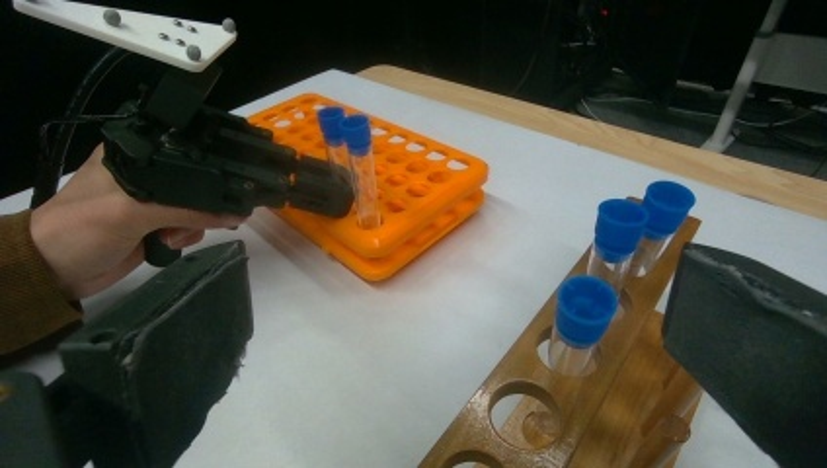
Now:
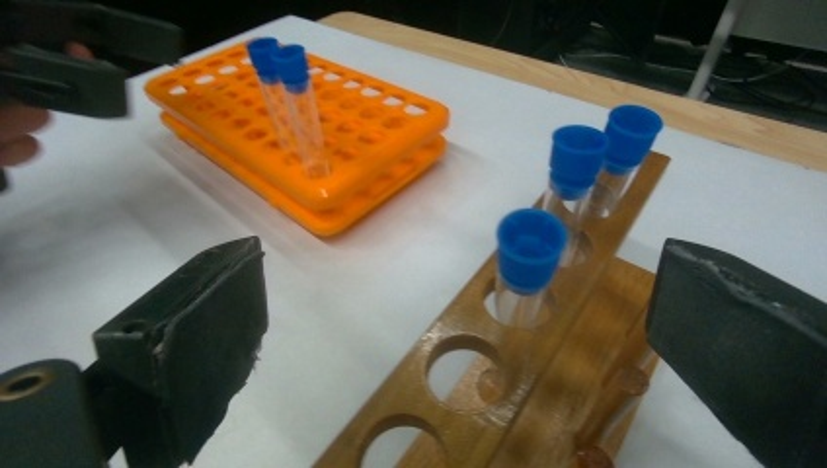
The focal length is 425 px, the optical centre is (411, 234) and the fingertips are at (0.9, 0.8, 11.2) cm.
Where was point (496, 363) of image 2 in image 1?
[550, 408]
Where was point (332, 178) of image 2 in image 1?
[383, 228]
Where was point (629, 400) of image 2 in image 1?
[672, 447]
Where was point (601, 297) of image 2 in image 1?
[638, 347]
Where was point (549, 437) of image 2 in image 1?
out of view
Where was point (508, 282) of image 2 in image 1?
[565, 337]
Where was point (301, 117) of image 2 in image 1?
[362, 177]
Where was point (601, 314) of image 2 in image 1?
[638, 363]
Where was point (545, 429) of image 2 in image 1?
out of view
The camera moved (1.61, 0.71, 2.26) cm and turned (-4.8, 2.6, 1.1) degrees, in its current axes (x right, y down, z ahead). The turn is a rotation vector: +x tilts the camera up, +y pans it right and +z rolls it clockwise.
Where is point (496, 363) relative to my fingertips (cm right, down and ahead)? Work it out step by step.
In image 1: (550, 408)
Lens distortion: small
Without the rotation = (550, 408) rotated by (4.8, -2.6, -1.1) degrees = (528, 363)
Parallax in x = 528 - 496 = 32 px
Pixels from centre = 528 - 411 = 117 px
Depth = (focal length * move right - pixels from centre * move ahead) / parallax = (425 * 1.61 - 117 * 2.26) / 32 = (684.25 - 264.42) / 32 = 419.83 / 32 = 13.1 cm
Right of the camera = (x - centre x) * depth / focal length = (496 - 411) * 13.1 / 425 = 2.6 cm
Down from the camera = (y - centre y) * depth / focal length = (363 - 234) * 13.1 / 425 = 4.0 cm
Offset = (right, down, depth) - fingertips = (2.6, 4.0, 13.1) - (0.9, 0.8, 11.2) = (1.7, 3.2, 1.9) cm
Is that point where the fingertips would close? no
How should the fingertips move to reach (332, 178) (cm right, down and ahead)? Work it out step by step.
In image 1: (383, 228)
Lens distortion: small
Without the rotation = (383, 228) rotated by (4.8, -2.6, -1.1) degrees = (363, 193)
Parallax in x = 363 - 332 = 31 px
Pixels from centre = 363 - 411 = -48 px
Depth = (focal length * move right - pixels from centre * move ahead) / parallax = (425 * 1.61 - (-48) * 2.26) / 31 = (684.25 - (-108.48)) / 31 = 792.73 / 31 = 25.6 cm
Right of the camera = (x - centre x) * depth / focal length = (332 - 411) * 25.6 / 425 = -4.8 cm
Down from the camera = (y - centre y) * depth / focal length = (178 - 234) * 25.6 / 425 = -3.4 cm
Offset = (right, down, depth) - fingertips = (-4.8, -3.4, 25.6) - (0.9, 0.8, 11.2) = (-5.7, -4.2, 14.4) cm
Is that point where the fingertips would close? no
